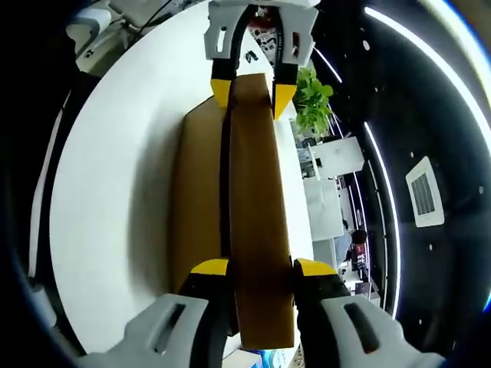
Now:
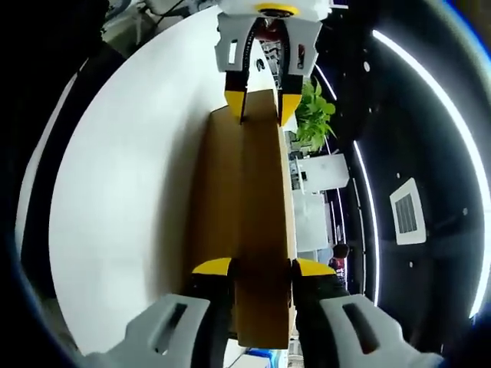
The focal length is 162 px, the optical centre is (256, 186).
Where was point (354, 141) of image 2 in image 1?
[365, 122]
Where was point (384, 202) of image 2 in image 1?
[400, 183]
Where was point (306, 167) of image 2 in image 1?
[320, 153]
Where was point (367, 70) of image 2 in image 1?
[367, 49]
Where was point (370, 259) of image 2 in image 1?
[391, 243]
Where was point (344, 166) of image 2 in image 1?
[358, 149]
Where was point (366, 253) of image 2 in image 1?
[386, 237]
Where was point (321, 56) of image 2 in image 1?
[317, 40]
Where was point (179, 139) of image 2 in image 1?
[150, 147]
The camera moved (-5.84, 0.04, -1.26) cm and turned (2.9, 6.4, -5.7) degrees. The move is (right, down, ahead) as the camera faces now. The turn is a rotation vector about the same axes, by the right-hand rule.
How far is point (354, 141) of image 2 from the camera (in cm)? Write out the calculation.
Match in image 1: (365, 122)
Lens distortion: too large to triangulate
Estimated depth ≈ 370.4 cm
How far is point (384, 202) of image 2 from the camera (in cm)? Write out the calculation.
Match in image 1: (400, 183)
Lens distortion: too large to triangulate
Estimated depth ≈ 264.7 cm
